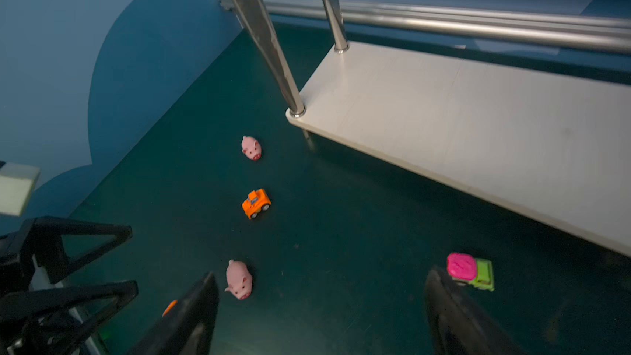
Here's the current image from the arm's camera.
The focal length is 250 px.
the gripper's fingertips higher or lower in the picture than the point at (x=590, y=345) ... higher
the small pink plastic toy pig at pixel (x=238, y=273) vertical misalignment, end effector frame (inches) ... 9 down
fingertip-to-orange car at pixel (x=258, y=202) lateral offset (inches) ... 4 to the left
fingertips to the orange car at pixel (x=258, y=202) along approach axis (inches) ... 10
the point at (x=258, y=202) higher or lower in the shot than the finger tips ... higher
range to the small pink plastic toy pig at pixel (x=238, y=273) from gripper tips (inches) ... 12
